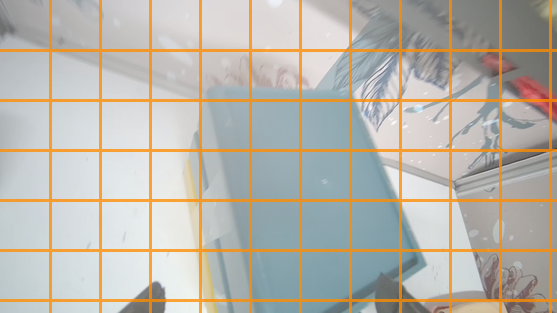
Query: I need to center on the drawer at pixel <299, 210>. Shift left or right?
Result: right
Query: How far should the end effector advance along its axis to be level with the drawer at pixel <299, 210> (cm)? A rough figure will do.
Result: around 9 centimetres
